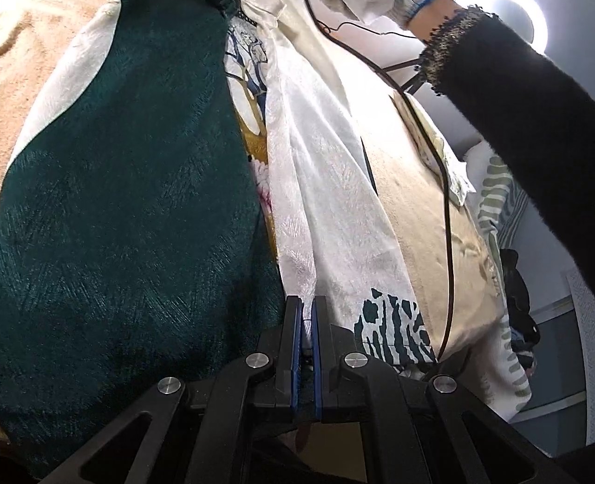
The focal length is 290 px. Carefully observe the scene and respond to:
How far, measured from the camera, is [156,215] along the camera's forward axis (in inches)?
3.83

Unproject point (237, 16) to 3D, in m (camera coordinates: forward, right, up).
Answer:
(0.203, -0.060, 0.211)

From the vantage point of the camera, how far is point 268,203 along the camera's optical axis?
0.142 metres

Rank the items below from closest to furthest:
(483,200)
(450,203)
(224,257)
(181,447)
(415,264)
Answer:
(181,447), (224,257), (415,264), (450,203), (483,200)

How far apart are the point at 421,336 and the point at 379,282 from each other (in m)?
0.056

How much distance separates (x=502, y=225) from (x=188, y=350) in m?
1.236

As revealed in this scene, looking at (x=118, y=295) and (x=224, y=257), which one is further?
(x=224, y=257)

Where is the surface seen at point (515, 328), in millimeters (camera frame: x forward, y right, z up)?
(850, 859, -356)

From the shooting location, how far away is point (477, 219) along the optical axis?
0.825 metres

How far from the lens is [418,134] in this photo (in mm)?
473

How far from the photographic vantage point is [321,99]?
231mm

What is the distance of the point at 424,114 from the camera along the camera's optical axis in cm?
48.3

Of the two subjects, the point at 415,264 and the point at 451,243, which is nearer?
the point at 415,264

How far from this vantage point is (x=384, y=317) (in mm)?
171

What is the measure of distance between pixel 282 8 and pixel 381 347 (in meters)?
0.303

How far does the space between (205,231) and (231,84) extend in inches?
4.17

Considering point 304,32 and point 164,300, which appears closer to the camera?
point 164,300

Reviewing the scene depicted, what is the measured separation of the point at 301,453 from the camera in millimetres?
450

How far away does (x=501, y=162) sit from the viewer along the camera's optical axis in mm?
801

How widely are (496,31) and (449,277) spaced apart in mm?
271

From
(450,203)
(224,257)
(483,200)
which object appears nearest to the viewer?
(224,257)

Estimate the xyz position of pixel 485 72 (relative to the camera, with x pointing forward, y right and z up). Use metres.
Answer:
(0.138, 0.128, 0.116)

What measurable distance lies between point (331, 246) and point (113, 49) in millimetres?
169
